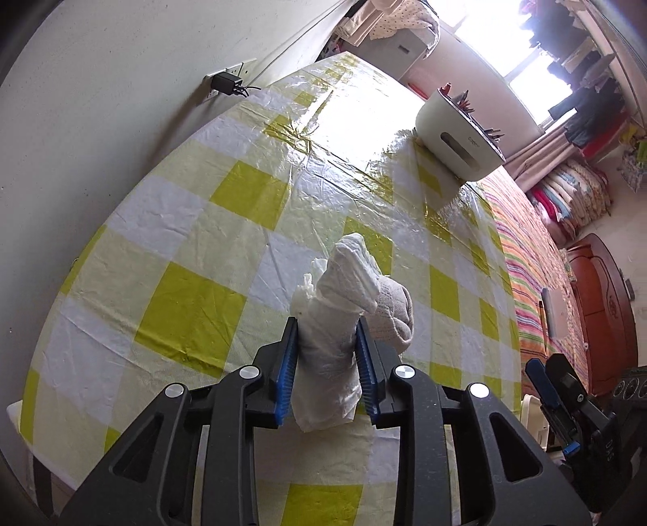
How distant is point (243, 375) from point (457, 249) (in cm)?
34.0

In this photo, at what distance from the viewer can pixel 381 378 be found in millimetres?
76

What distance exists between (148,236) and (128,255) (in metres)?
0.02

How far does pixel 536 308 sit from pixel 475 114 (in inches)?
98.03

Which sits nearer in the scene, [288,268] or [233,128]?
[288,268]

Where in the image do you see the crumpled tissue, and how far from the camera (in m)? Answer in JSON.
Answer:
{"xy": [336, 324], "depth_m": 0.102}

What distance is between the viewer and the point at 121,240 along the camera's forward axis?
12.3 cm

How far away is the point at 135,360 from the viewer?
102mm

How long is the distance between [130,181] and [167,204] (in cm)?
40.2

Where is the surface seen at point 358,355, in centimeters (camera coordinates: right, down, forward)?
(1.4, 3.8, 9.9)

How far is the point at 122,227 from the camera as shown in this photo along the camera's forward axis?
0.414 ft

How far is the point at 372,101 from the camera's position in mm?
449

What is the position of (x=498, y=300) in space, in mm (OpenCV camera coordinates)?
(286, 58, 336)

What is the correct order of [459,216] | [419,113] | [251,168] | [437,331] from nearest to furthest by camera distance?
[251,168], [437,331], [459,216], [419,113]

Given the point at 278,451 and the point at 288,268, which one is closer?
the point at 278,451

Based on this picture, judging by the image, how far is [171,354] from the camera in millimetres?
115

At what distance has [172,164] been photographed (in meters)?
0.17

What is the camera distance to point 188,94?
0.39 meters
